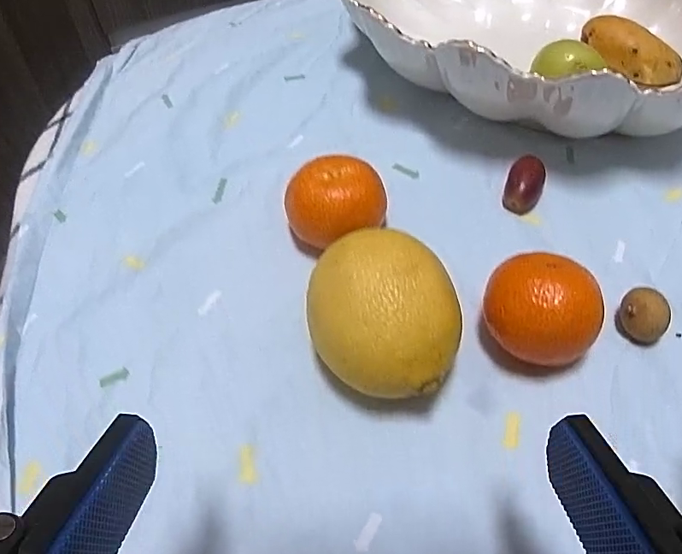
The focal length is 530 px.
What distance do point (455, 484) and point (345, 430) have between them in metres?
0.04

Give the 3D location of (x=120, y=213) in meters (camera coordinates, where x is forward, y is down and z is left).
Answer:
(0.265, -0.034, 0.119)

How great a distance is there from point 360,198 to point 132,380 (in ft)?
0.40

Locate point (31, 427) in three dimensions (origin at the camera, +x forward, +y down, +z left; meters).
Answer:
(0.191, 0.064, 0.133)

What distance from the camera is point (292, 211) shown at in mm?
227

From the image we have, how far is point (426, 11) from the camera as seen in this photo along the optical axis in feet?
1.18

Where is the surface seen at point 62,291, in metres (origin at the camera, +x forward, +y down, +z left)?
(0.234, 0.007, 0.137)

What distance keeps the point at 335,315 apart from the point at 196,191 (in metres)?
0.14

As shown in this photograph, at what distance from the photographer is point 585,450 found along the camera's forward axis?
92mm

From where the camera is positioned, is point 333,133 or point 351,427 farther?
point 333,133

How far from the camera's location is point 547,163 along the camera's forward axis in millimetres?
266

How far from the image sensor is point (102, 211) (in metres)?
0.27

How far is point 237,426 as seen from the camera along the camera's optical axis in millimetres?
190

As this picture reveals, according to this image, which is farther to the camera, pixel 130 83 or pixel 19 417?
pixel 130 83

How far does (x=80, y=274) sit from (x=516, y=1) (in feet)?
1.24

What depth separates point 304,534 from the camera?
163 mm

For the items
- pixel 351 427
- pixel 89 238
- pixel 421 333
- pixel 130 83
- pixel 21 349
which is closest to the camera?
pixel 421 333

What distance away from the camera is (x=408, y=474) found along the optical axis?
0.572 feet

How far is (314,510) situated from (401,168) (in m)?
0.18

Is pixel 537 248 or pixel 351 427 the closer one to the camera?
pixel 351 427

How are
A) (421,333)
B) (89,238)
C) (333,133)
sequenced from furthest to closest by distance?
(333,133)
(89,238)
(421,333)

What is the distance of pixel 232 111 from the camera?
31.5 cm

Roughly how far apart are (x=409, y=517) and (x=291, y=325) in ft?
0.30
